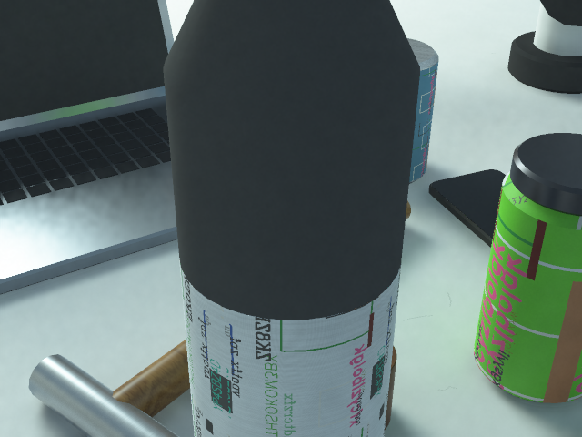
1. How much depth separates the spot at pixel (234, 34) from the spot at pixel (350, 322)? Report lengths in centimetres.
roughly 4.7 cm
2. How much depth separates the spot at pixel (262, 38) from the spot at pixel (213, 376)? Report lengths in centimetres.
roughly 7.2 cm
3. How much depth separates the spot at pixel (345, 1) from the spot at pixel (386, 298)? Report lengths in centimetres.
roughly 5.7 cm
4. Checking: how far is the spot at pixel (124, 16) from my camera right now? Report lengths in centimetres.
roughly 76.2 cm
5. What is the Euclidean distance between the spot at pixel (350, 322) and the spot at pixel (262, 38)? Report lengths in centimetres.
roughly 10.8 cm
